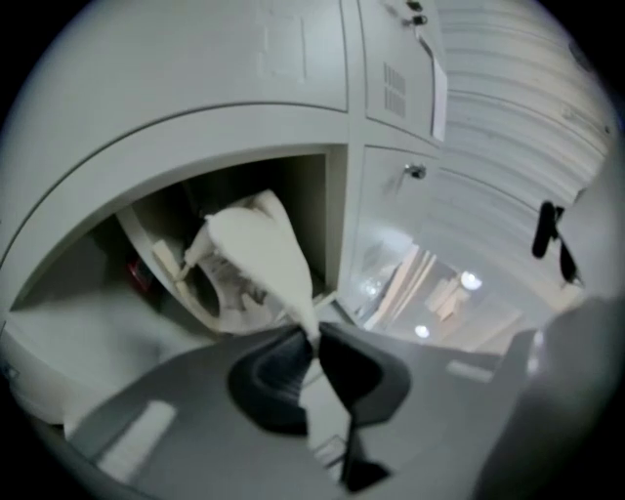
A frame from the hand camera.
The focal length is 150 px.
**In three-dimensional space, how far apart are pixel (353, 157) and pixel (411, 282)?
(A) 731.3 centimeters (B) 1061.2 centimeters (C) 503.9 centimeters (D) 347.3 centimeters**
(C)

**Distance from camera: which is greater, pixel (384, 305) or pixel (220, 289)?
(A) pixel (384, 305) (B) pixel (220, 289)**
(A)

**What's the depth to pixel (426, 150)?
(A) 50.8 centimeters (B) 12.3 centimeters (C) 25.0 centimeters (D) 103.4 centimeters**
(C)

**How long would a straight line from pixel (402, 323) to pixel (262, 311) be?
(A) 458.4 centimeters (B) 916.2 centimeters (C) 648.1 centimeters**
(C)

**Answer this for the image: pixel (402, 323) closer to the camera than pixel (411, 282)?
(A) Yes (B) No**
(B)

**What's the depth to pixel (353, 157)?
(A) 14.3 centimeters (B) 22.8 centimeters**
(A)

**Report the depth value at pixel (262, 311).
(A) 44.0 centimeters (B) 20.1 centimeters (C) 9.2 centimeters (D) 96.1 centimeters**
(B)

